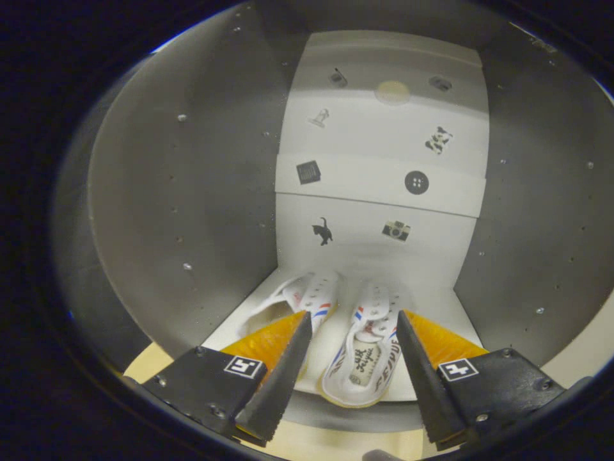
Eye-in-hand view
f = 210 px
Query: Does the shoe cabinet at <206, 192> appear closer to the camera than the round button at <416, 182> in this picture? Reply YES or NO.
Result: YES
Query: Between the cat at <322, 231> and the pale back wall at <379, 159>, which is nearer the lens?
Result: pale back wall
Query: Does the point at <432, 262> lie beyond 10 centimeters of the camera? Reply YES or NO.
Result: YES
